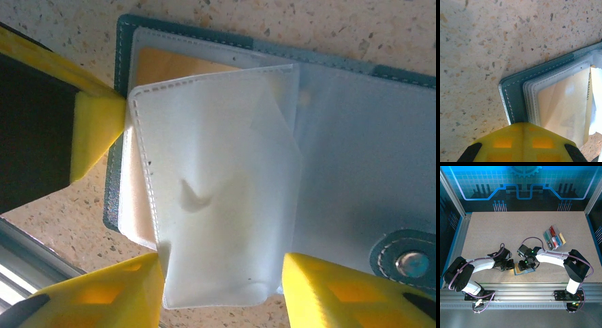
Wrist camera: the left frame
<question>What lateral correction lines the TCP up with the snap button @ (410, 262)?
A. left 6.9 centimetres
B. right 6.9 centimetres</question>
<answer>B. right 6.9 centimetres</answer>
